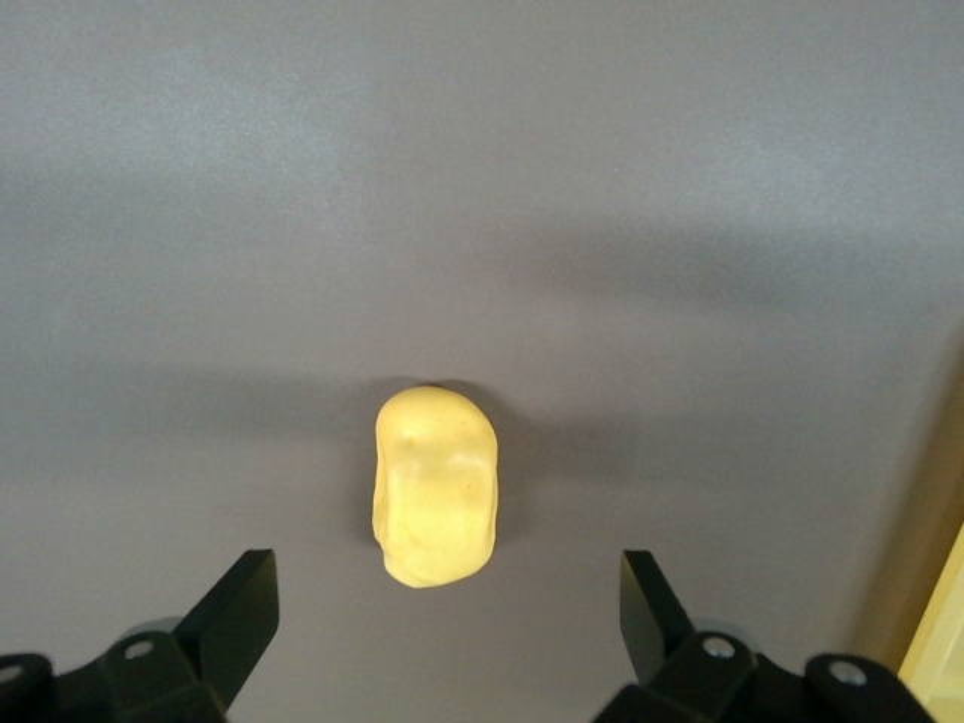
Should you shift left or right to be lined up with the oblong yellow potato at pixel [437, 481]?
To reach the oblong yellow potato at pixel [437, 481], the hand has to go left.

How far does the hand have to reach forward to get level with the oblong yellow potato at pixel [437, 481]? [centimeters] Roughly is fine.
Along where the gripper points, the separation between its tips and the oblong yellow potato at pixel [437, 481] is 8cm.

